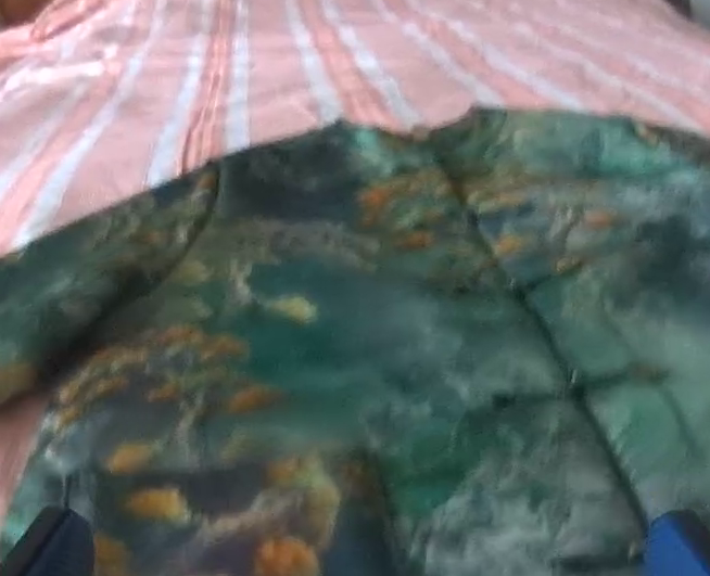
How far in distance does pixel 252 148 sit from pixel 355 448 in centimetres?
34.5

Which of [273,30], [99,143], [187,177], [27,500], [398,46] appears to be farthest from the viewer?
[273,30]

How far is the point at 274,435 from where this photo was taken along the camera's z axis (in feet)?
0.970

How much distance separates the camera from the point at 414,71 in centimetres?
90.4

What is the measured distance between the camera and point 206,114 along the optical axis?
811mm

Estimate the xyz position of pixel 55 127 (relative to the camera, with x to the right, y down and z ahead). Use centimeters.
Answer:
(-41.0, -22.4, 84.0)

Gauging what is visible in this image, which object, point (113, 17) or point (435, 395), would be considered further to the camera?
point (113, 17)

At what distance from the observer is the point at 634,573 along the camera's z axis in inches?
8.43

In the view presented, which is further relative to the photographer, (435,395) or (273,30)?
(273,30)

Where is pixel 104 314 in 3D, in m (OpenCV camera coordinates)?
(-0.151, 0.014, 0.384)

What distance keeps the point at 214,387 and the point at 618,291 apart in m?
0.228

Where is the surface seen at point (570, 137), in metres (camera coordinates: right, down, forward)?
(0.191, -0.136, 0.566)

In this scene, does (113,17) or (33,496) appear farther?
(113,17)

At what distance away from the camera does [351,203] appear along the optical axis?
50.5 cm

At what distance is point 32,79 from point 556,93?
950 mm

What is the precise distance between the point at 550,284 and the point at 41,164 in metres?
0.591

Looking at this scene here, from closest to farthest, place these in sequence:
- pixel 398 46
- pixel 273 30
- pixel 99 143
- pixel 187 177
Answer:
pixel 187 177 < pixel 99 143 < pixel 398 46 < pixel 273 30

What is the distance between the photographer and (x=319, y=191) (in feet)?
1.714

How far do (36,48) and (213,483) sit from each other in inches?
60.41

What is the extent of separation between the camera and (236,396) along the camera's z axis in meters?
0.324

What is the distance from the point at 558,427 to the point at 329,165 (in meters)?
0.332

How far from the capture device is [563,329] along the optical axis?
0.342 m

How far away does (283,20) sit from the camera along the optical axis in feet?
4.273
